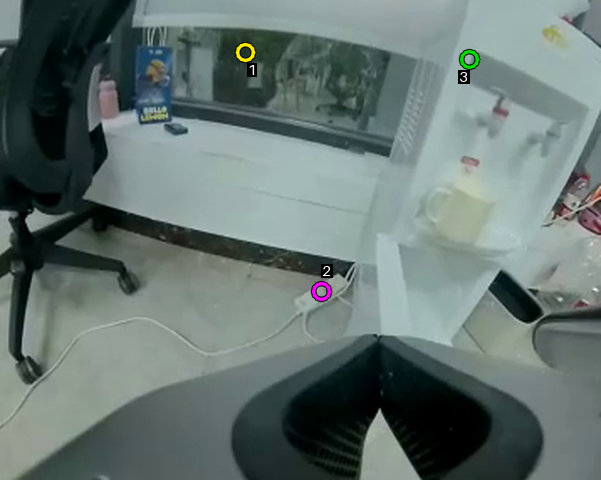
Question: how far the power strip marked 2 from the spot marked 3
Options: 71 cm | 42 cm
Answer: 71 cm

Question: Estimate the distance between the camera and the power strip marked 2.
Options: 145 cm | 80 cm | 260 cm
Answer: 80 cm

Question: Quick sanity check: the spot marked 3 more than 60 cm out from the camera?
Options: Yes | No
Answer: No

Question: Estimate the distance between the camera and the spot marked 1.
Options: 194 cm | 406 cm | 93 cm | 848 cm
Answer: 93 cm

